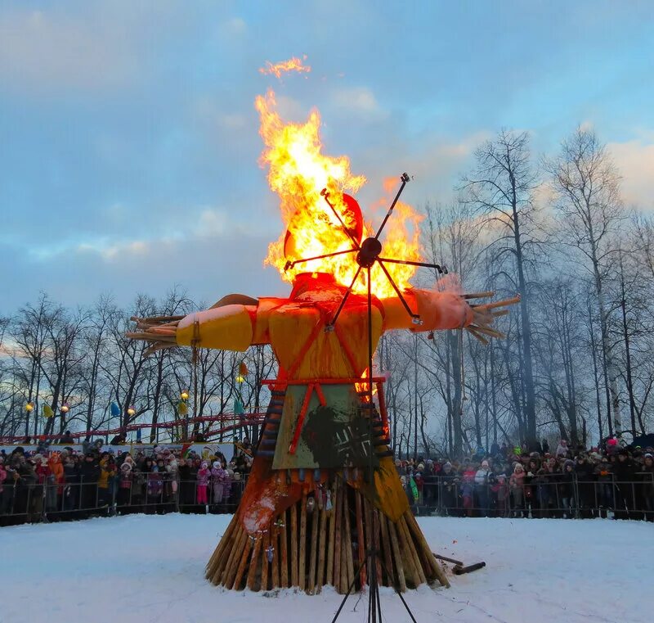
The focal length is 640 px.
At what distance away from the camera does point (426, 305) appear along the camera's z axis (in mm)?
8648

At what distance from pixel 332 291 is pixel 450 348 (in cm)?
2106

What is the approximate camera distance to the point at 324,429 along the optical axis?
7.88 metres

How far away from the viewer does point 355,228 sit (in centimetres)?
846

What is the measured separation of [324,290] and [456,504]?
11.9m

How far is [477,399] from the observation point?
32094 mm

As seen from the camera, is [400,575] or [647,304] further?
[647,304]

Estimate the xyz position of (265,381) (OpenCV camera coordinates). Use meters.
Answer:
(-0.74, 0.84, 7.68)

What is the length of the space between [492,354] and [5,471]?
2127cm

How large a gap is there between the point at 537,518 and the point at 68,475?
12.1 meters

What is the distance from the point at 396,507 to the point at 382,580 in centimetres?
85

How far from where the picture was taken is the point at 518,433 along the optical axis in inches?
1261

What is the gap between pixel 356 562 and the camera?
295 inches

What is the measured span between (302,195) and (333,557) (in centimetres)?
455

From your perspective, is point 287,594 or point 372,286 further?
point 372,286

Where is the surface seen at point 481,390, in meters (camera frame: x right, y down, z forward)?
(7.91, 4.01, 32.59)

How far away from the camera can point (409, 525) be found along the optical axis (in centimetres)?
805

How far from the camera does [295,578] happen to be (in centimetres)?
741

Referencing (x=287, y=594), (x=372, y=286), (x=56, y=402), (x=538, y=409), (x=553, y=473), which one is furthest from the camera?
(x=56, y=402)

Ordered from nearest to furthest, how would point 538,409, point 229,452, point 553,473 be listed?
1. point 553,473
2. point 229,452
3. point 538,409

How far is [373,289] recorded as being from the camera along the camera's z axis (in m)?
8.72

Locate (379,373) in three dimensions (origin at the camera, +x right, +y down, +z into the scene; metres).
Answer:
(0.86, 1.02, 10.47)
